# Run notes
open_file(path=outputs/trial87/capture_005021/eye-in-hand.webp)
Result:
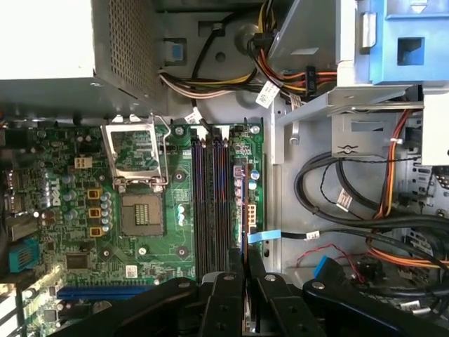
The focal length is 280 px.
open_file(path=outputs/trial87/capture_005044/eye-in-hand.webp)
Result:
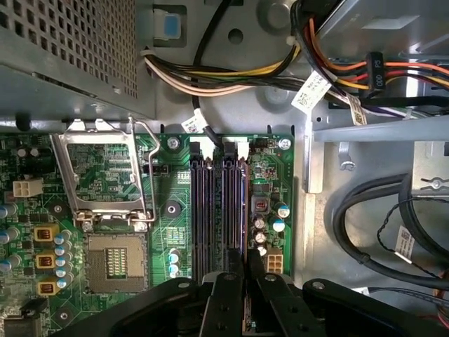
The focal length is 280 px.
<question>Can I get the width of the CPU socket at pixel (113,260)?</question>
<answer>40 mm</answer>
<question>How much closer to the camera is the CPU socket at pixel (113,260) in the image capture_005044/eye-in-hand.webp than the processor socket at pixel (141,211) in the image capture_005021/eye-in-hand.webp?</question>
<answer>84 mm</answer>
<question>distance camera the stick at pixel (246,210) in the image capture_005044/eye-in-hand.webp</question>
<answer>167 mm</answer>
